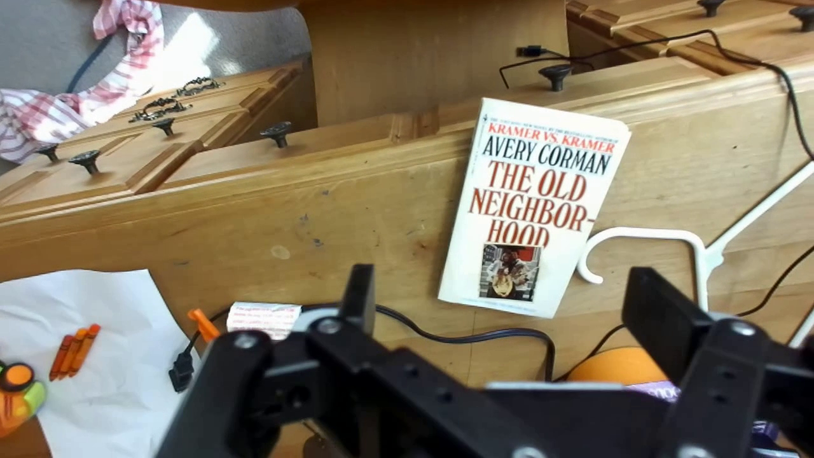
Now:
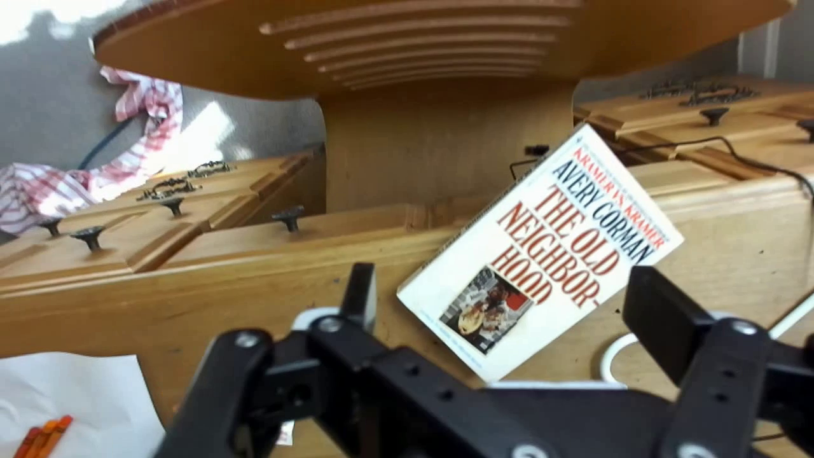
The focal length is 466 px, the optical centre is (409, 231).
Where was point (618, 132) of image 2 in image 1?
[613, 27]
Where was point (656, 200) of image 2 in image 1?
[634, 99]
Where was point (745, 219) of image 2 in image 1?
[720, 115]
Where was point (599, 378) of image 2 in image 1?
[576, 272]
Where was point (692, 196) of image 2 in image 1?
[669, 94]
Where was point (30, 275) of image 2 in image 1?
[37, 200]
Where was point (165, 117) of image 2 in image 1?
[146, 32]
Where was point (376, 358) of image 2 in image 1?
on the gripper
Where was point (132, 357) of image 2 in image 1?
[144, 271]
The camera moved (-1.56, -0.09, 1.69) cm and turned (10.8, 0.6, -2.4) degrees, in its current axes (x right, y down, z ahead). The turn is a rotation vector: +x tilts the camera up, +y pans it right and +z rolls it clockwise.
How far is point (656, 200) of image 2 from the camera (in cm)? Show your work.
Match in image 1: (634, 99)
Lens distortion: small
Corrected for the turn = (634, 99) rotated by (-10.8, -0.6, 2.4) degrees = (624, 199)
Disparity in x = 624 - 656 = -32 px
Pixels from centre = 624 - 409 = 215 px
Depth = (focal length * move right - pixels from centre * move ahead) / disparity = (466 * (-1.56) - 215 * 1.69) / (-32) = (-726.96 - 363.35) / (-32) = -1090.31 / (-32) = 34.1 cm
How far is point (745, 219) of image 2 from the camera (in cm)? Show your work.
Match in image 1: (720, 115)
Lens distortion: small
Corrected for the turn = (720, 115) rotated by (-10.8, -0.6, 2.4) degrees = (708, 218)
Disparity in x = 708 - 745 = -37 px
Pixels from centre = 708 - 409 = 299 px
Depth = (focal length * move right - pixels from centre * move ahead) / disparity = (466 * (-1.56) - 299 * 1.69) / (-37) = (-726.96 - 505.31) / (-37) = -1232.27 / (-37) = 33.3 cm
